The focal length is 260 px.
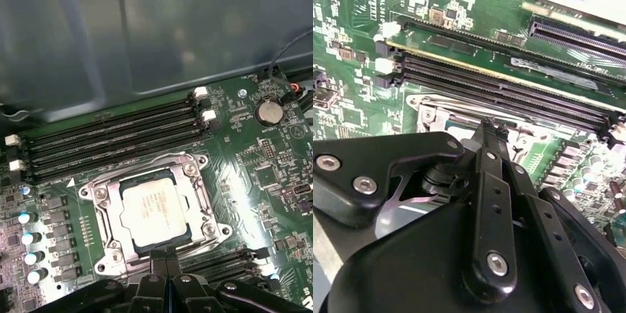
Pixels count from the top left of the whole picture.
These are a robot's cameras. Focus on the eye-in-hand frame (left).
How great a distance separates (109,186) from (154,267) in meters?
0.078

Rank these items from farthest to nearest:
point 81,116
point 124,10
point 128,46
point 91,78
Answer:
point 81,116, point 91,78, point 128,46, point 124,10

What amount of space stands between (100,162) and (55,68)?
7.6 cm

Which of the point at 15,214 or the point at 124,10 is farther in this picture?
the point at 15,214

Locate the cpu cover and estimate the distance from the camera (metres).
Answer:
(101,196), 0.189 metres

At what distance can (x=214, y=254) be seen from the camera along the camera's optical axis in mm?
187

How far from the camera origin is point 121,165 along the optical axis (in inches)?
7.92

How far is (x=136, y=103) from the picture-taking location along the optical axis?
0.706ft

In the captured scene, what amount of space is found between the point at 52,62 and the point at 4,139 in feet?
0.305

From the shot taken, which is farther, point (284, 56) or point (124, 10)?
point (284, 56)

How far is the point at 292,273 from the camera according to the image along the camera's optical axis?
0.187 metres

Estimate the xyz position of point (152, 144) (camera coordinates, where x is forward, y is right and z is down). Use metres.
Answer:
(0.204, -0.003, -0.009)

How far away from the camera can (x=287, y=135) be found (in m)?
0.214

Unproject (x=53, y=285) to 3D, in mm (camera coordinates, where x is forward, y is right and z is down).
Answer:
(178, -73, 91)

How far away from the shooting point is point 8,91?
0.534 feet

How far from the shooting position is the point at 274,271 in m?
0.171

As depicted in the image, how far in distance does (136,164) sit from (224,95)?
0.313ft

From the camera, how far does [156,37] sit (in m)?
0.152
